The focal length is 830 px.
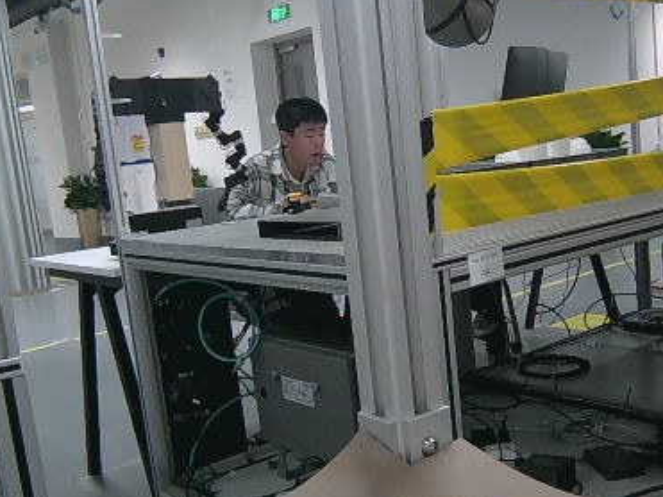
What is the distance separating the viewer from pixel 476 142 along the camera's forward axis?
1349 millimetres

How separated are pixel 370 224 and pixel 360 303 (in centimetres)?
4.1

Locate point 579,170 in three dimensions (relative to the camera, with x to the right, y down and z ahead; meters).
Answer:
(0.461, -0.145, 1.516)

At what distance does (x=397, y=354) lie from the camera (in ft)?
1.276

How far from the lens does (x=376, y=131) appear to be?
1.222 ft

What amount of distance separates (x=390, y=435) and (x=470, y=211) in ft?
3.218

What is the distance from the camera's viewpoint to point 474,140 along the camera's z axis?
1.346 metres

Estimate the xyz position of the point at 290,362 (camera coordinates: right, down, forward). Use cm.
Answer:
(-10.3, 28.7, 210.5)

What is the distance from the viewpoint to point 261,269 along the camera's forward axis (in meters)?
1.643

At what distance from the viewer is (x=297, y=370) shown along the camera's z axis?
2.080 meters

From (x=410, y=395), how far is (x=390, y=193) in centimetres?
9.8

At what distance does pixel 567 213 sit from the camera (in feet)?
5.025

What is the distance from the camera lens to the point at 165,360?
7.459 feet

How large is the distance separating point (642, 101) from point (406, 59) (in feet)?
4.554

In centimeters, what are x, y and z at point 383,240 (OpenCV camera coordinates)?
(2.4, -0.4, 38.0)

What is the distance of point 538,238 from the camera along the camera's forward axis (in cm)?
139.8
